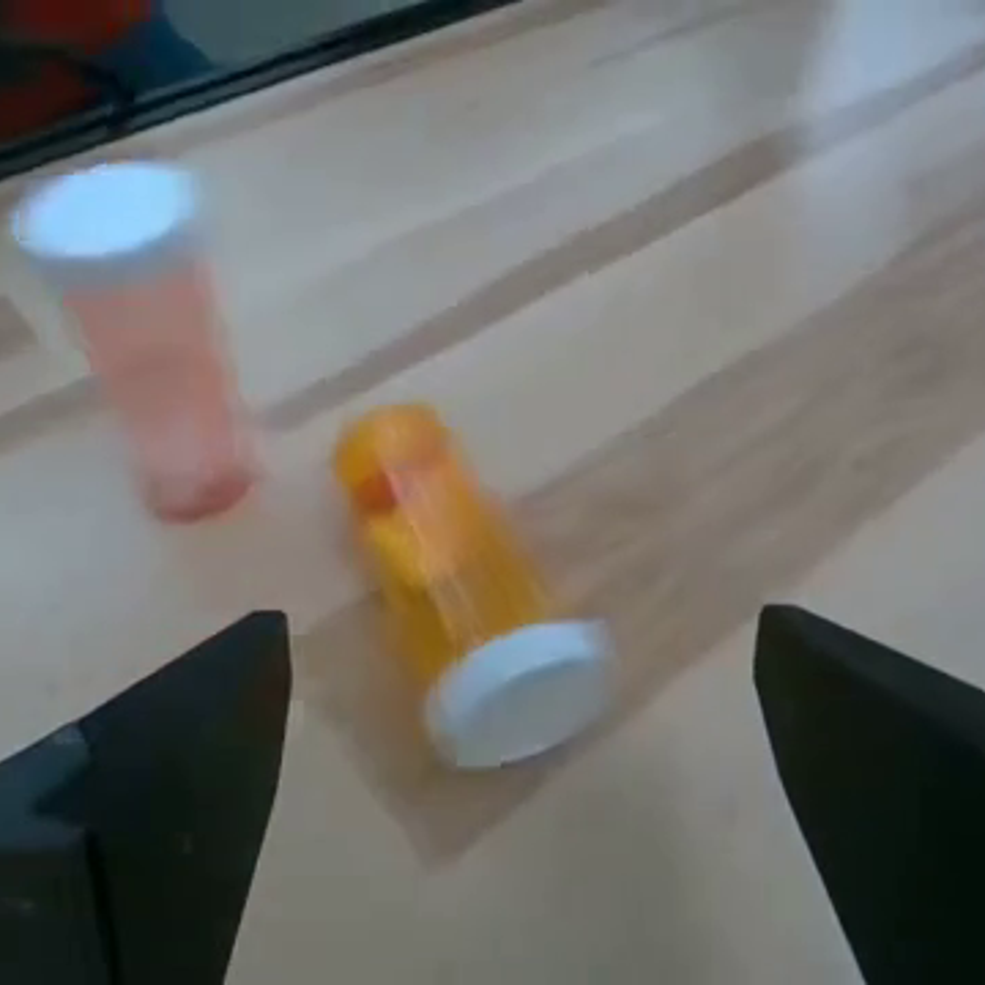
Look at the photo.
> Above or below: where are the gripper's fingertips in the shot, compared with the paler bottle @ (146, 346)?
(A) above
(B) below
(B)
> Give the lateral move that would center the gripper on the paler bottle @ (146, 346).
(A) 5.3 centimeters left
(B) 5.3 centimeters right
(A)
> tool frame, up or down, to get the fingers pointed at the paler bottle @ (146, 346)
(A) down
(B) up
(B)
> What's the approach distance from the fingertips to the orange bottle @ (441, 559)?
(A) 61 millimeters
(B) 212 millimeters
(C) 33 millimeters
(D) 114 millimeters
(C)
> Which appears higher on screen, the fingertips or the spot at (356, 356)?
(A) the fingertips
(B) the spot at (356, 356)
(B)
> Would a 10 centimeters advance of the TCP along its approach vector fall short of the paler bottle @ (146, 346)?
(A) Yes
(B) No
(B)
